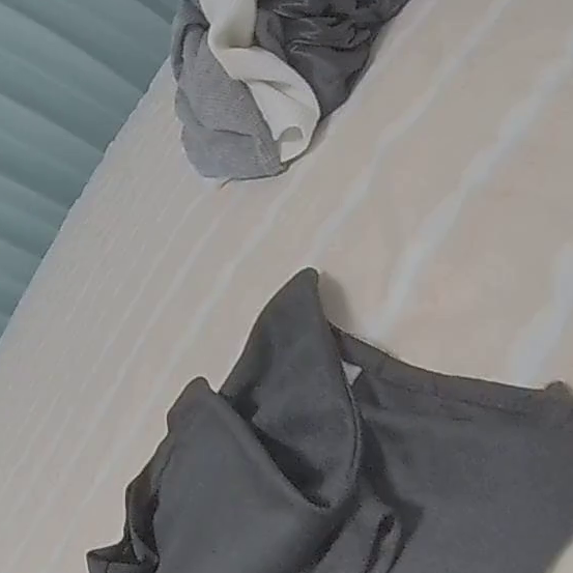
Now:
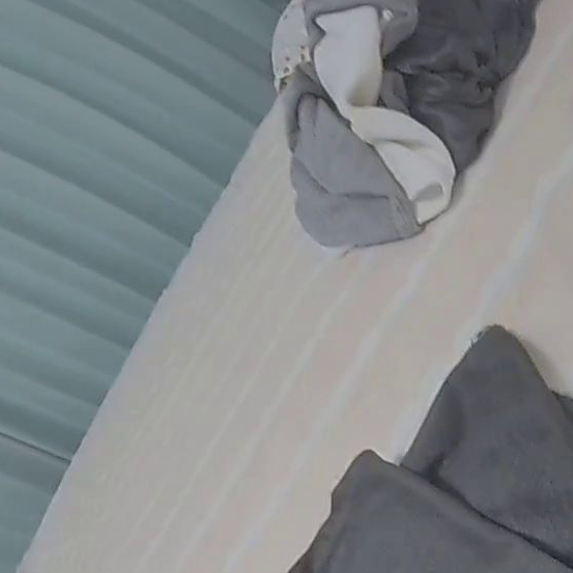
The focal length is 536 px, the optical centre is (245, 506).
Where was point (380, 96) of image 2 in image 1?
[255, 36]
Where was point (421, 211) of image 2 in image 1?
[284, 151]
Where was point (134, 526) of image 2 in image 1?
[31, 440]
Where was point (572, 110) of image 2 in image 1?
[429, 62]
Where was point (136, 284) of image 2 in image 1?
[55, 194]
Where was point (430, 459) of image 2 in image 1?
[243, 385]
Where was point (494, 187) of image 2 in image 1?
[349, 131]
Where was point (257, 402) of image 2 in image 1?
[136, 324]
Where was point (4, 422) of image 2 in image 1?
out of view
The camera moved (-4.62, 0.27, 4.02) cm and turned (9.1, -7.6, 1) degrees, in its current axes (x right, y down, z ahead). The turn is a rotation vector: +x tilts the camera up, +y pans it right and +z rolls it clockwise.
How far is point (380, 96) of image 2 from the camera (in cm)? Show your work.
In image 1: (255, 36)
Lens distortion: too large to triangulate
Depth by eye ≈ 30.2 cm
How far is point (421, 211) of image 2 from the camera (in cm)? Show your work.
In image 1: (284, 151)
Lens distortion: too large to triangulate
Depth by eye ≈ 31.5 cm
